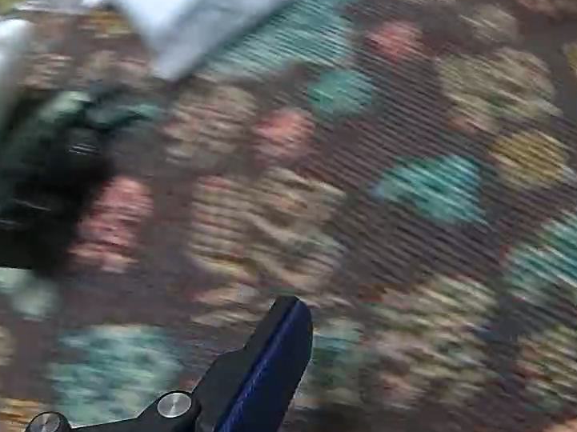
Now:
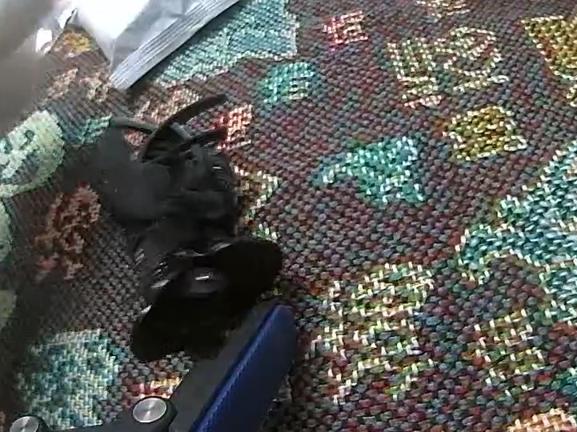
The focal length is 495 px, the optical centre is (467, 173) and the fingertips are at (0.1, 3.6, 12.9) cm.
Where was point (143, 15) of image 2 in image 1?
[187, 4]
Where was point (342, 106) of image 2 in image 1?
[396, 121]
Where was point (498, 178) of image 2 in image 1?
[545, 203]
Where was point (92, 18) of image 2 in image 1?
[130, 1]
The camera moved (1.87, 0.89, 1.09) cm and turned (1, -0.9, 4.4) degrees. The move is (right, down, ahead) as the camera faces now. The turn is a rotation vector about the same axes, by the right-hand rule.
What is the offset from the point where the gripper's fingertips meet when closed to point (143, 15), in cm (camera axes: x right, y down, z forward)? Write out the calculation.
In image 1: (187, 4)
Lens distortion: too large to triangulate
Estimated depth ≈ 17.6 cm
Right of the camera ≈ -14.3 cm
Down from the camera ≈ -7.0 cm
From the fingertips = (right, down, depth) − fingertips = (-14.3, -7.0, 17.6) − (0.1, 3.6, 12.9) = (-14.4, -10.6, 4.7) cm
Would the fingertips close on that exact spot? no
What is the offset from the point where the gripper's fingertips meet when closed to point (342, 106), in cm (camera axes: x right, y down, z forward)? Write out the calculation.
In image 1: (396, 121)
Lens distortion: small
Corrected for the turn = (396, 121) rotated by (-1, 0.9, -4.4) degrees = (401, 135)
Disparity in x = 401 − 342 = 59 px
Pixels from centre = 401 − 467 = -66 px
Depth = (focal length × move right − pixels from centre × move ahead) ÷ disparity = (495 × 1.87 − (-66) × 1.09) ÷ 59 = (925.65 − (-71.94)) ÷ 59 = 997.59 ÷ 59 = 16.9 cm
Right of the camera = (x − centre x) × depth ÷ focal length = (342 − 467) × 16.9 ÷ 495 = -4.3 cm
Down from the camera = (y − centre y) × depth ÷ focal length = (106 − 173) × 16.9 ÷ 495 = -2.3 cm
From the fingertips = (right, down, depth) − fingertips = (-4.3, -2.3, 16.9) − (0.1, 3.6, 12.9) = (-4.4, -5.9, 4.0) cm
Would the fingertips close on that exact spot? no
